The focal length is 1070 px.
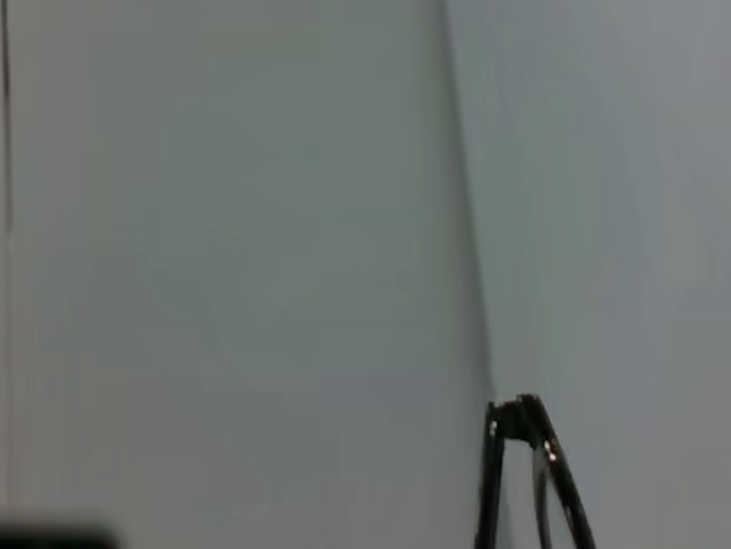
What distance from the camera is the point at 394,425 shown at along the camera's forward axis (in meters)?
0.822

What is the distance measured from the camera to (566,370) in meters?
0.776

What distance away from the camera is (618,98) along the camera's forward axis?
0.718 meters

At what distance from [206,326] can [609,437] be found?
0.960 feet

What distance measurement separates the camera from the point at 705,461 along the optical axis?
2.143 ft

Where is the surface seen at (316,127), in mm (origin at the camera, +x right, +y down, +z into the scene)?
(-38, -115, 835)

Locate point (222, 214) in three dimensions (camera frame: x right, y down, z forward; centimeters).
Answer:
(-10.7, -4.5, 79.8)

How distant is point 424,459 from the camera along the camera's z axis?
82.7cm

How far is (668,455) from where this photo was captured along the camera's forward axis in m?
0.682

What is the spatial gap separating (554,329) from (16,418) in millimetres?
382

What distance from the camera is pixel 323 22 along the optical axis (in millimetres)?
831

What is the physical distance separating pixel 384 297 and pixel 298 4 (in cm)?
23.6

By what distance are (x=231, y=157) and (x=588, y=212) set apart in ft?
0.869

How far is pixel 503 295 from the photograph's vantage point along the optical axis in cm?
83.1

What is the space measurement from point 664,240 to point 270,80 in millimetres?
313

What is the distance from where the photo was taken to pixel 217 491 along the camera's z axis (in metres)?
0.764

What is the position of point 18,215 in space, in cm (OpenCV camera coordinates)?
(-24.1, -4.1, 74.1)

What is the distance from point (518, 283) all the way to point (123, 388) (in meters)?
0.301
